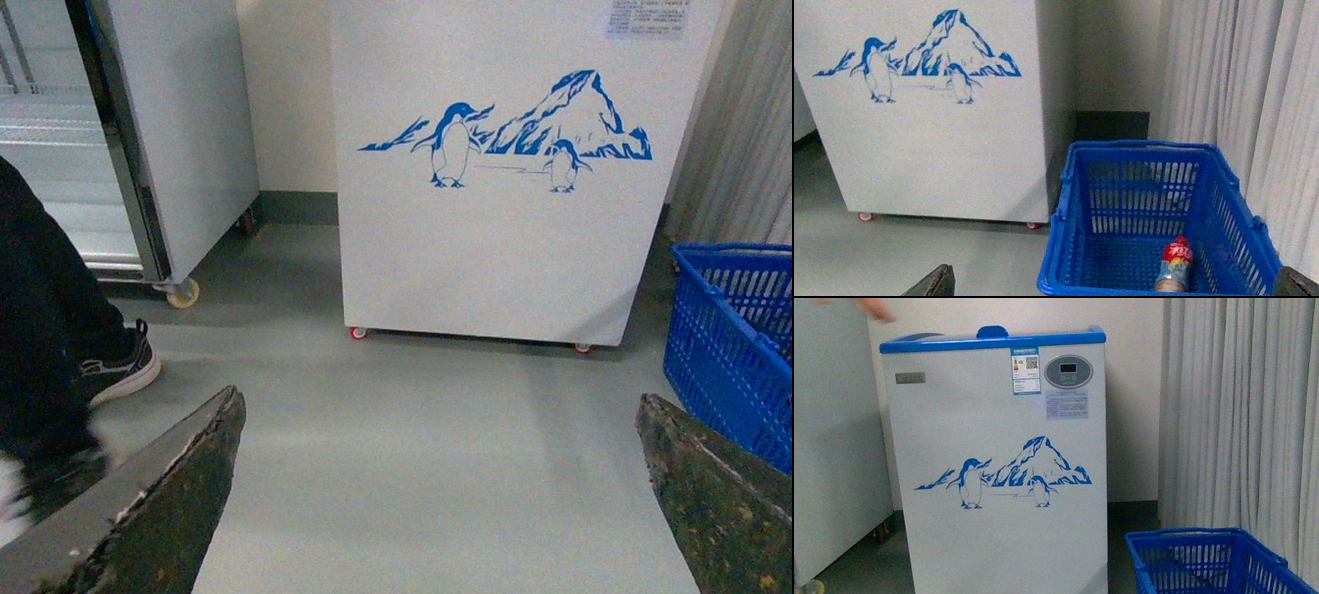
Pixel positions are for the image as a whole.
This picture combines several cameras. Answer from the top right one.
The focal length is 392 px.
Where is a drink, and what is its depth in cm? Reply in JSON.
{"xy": [1175, 266], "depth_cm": 76.5}
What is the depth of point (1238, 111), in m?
0.673
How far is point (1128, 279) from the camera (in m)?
0.831
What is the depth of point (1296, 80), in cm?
50.0
